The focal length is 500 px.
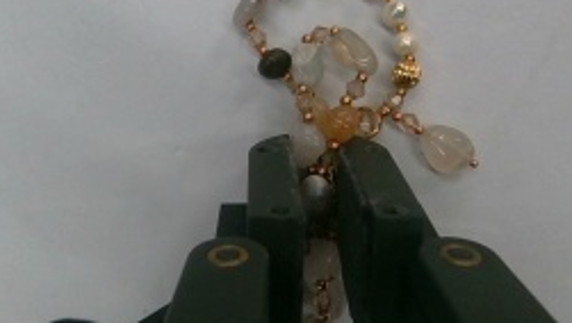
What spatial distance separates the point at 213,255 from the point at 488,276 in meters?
0.04

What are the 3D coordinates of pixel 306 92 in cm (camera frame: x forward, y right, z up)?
(10.7, 0.4, 1.5)

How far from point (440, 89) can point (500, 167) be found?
0.02 metres

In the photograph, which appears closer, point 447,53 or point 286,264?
point 286,264

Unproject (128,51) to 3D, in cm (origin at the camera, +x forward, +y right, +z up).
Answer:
(10.9, -3.5, 2.5)

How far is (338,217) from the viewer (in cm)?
9.0

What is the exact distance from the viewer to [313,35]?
10.7 centimetres

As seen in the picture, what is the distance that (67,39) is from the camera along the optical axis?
10.9 cm

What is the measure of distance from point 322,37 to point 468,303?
0.214 feet

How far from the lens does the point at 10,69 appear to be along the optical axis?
110 millimetres

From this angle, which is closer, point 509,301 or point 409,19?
point 509,301

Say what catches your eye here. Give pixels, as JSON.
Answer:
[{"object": "bracelet", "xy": [338, 60]}]

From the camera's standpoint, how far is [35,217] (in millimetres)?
113

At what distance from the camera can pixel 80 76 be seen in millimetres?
110

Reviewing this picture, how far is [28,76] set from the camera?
110mm

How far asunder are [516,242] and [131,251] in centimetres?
8.7

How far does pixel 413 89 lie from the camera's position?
0.11 metres
